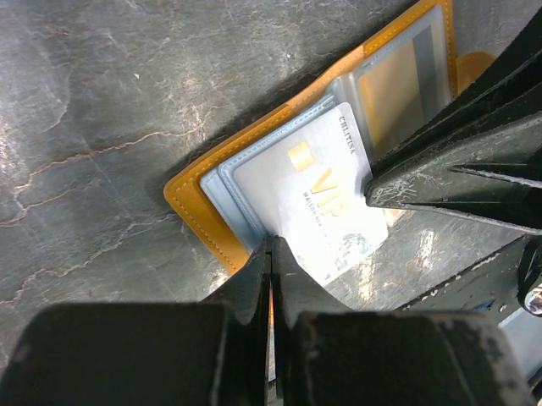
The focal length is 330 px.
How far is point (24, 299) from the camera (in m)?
0.114
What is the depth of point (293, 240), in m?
0.152
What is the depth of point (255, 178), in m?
0.132
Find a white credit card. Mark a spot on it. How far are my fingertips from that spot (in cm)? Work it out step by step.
Where the fingertips would meet: at (271, 247), depth ≈ 14.9 cm
White credit card: at (301, 185), depth ≈ 14.1 cm
Forward = object depth - fingertip depth = 14.1 - 14.9 = -0.8 cm
Right of the fingertips ≈ 1.3 cm
Down from the fingertips ≈ -2.7 cm
Straight-line distance = sqrt(forward^2 + right^2 + down^2) = sqrt((-0.8)^2 + 1.3^2 + (-2.7)^2) = 3.1 cm
